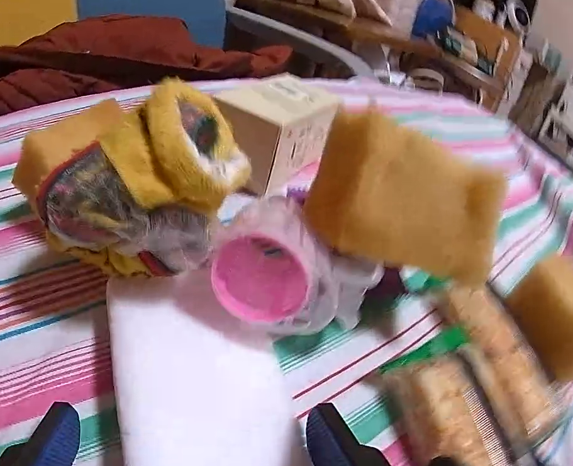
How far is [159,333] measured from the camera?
0.121 m

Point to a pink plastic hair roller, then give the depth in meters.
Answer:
(258, 288), 0.126 meters

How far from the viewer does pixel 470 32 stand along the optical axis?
1742 millimetres

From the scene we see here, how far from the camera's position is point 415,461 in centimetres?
12.8

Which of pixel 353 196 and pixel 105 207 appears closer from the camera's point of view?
pixel 105 207

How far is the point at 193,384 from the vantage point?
0.367 ft

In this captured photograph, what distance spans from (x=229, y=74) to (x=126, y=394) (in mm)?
435

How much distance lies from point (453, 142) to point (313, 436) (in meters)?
0.408

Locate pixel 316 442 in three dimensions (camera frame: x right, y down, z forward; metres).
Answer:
(0.011, 0.059, 0.100)

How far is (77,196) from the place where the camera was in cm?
10.5

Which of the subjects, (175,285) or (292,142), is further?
(292,142)

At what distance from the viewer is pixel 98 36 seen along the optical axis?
0.399 m

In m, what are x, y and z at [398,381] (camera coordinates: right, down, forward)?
(0.047, 0.057, 0.143)

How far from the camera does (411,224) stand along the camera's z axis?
141 mm

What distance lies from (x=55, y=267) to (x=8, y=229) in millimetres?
44

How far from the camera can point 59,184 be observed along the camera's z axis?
10.5 centimetres

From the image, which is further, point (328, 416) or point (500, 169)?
point (500, 169)

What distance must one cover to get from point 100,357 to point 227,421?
5.6cm

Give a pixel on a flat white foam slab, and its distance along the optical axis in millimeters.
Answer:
(201, 410), 106 millimeters
